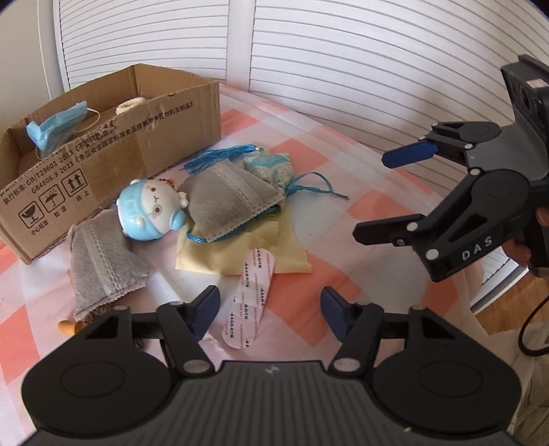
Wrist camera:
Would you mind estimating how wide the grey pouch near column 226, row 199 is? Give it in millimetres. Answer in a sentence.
The span of the grey pouch near column 226, row 199 from edge to edge is 61mm.

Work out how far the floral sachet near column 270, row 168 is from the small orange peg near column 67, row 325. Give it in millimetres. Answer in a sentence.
In the real scene, the floral sachet near column 270, row 168 and the small orange peg near column 67, row 325 are separated by 207mm, point to point.

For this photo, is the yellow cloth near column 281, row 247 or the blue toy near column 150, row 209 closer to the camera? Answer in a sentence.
Of the yellow cloth near column 281, row 247 and the blue toy near column 150, row 209, the camera is closer to the blue toy.

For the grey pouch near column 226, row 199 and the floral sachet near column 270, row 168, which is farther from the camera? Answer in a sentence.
From the camera's viewpoint, the farther of the grey pouch near column 226, row 199 and the floral sachet near column 270, row 168 is the floral sachet.

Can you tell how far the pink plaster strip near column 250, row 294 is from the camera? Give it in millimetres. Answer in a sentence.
Relative to the camera, the pink plaster strip near column 250, row 294 sits at a depth of 163mm.

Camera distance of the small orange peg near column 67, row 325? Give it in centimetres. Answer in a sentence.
Looking through the camera, the small orange peg near column 67, row 325 is about 12.5cm away.

